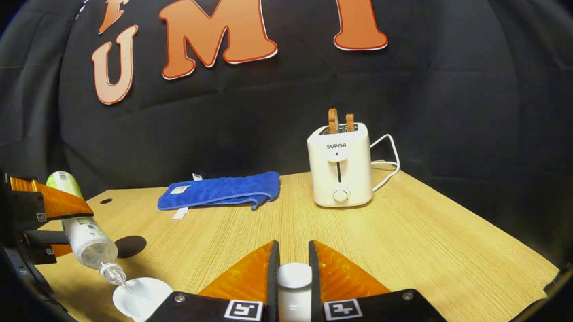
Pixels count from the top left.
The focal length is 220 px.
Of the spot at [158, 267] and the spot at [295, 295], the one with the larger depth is the spot at [158, 267].
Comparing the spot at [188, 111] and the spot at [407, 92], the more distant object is the spot at [188, 111].
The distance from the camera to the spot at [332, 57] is 505 mm.
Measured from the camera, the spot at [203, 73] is 551 mm away.
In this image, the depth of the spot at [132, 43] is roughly 503 mm.
